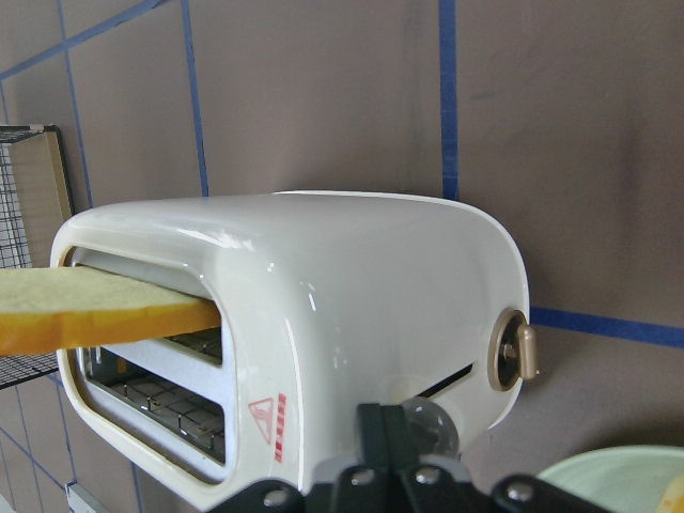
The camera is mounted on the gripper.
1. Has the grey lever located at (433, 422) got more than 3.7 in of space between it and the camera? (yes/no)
yes
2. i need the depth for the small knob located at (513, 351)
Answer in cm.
approx. 23.3 cm
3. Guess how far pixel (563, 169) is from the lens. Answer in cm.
approx. 24.9 cm
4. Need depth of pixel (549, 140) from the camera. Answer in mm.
approx. 251 mm
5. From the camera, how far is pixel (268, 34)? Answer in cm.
approx. 36.2 cm
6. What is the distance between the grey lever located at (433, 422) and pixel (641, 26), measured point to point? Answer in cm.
approx. 19.5 cm
